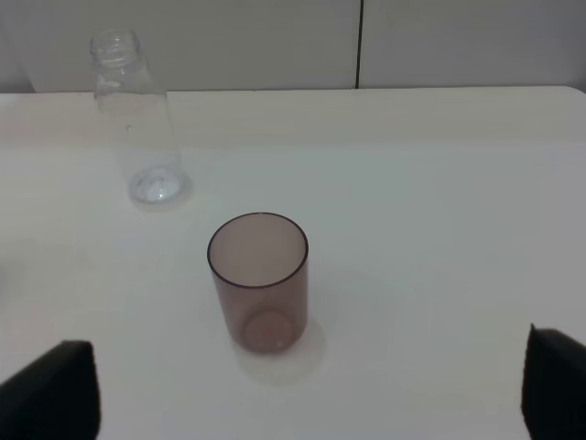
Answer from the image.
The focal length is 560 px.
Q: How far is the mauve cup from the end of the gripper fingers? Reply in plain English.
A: I estimate 11.9 in.
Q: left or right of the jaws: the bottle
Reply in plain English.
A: Confirmed: left.
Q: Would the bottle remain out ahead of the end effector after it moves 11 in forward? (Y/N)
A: Y
